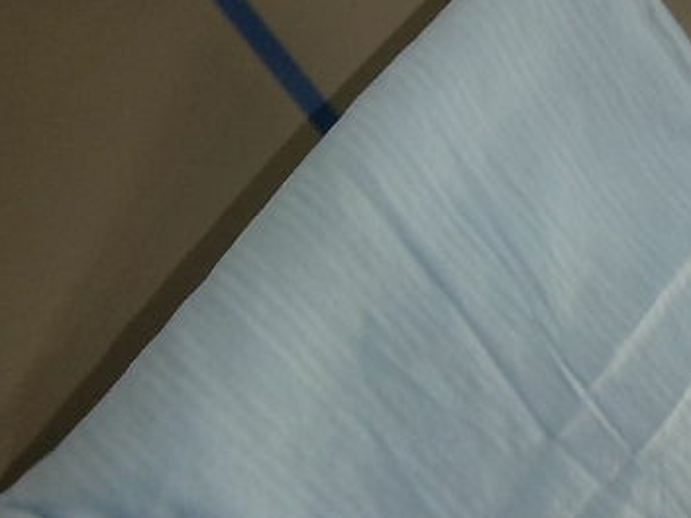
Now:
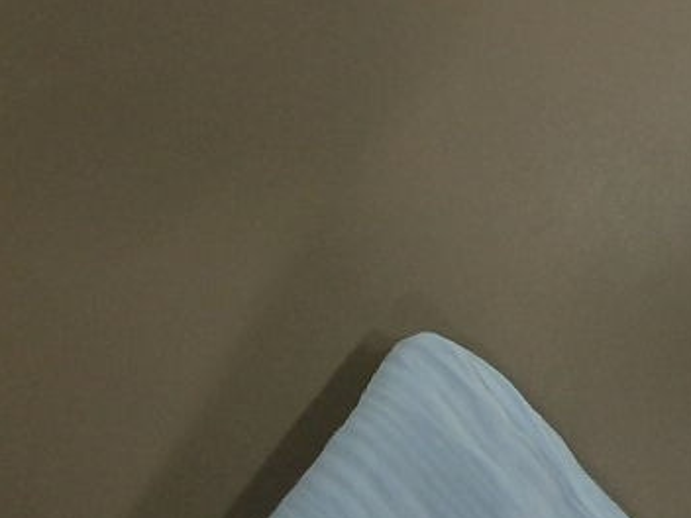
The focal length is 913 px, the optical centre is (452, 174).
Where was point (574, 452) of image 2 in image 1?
out of view
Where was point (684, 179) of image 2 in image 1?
out of view
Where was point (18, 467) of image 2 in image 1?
out of view
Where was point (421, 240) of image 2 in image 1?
out of view
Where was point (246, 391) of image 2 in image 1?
out of view
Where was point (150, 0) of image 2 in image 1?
out of view
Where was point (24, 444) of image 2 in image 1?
out of view
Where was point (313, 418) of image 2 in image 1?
out of view
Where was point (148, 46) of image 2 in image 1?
out of view
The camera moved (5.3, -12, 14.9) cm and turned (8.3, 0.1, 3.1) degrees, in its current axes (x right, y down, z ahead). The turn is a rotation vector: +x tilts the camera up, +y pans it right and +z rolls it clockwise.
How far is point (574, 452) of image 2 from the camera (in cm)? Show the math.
Same point in image 1: out of view, so can't triangulate
Depth ≈ 29.0 cm
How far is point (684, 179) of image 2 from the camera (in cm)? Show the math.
Same point in image 1: out of view, so can't triangulate
Depth ≈ 33.1 cm
